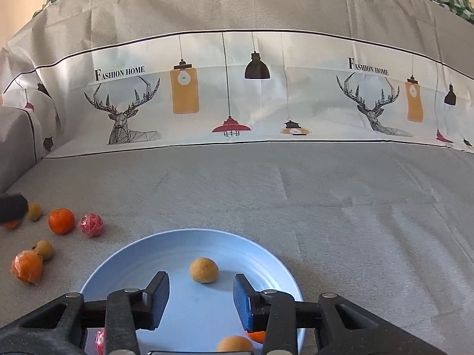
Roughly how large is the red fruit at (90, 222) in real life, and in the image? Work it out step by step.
Actual size: about 3.0 cm
Opposite edges: (86, 214), (97, 235)
Size in pixels = sqrt((97 - 86)^2 + (235 - 214)^2) = 24 px
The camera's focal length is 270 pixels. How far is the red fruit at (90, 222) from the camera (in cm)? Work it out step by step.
Depth = focal length * actual size / size in pixels = 270 * 3.0 / 24 = 33.8 cm
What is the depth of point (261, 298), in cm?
10.1
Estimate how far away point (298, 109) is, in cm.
55.3
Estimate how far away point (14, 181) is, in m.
0.451
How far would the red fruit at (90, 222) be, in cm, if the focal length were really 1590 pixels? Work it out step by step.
Depth = focal length * actual size / size in pixels = 1590 * 3.0 / 24 = 198.8 cm
